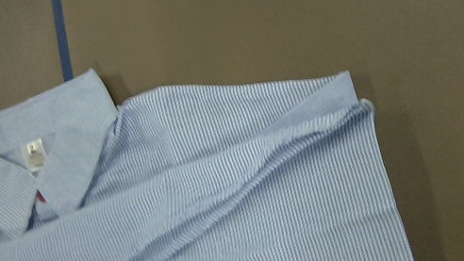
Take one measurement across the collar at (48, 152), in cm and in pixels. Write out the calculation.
Physical size ≈ 10.2 cm
Endpoints: (25, 101), (74, 209)
Apparent size = √((74 − 25)² + (209 − 101)²) = 119 px
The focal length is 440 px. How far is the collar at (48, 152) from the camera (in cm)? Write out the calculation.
Depth = focal length × physical size / apparent size = 440 × 10.2 / 119 = 37.7 cm
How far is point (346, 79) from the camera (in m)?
0.282
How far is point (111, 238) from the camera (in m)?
0.335
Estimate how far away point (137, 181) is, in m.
0.331
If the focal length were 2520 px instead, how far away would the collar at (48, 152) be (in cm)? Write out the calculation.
Depth = focal length × physical size / apparent size = 2520 × 10.2 / 119 = 216.0 cm
